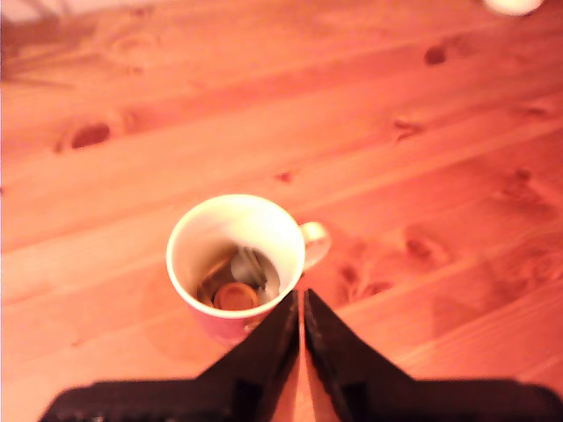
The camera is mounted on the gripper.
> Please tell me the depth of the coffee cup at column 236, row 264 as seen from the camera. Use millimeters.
Depth: 312 millimeters.
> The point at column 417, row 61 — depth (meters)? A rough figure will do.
Somewhere near 0.55 meters.
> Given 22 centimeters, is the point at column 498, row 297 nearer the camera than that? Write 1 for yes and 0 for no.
0
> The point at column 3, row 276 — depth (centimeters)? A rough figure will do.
33 centimeters.
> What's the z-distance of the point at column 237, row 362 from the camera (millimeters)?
Maybe 83 millimeters.
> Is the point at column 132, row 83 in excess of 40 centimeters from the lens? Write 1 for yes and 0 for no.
1
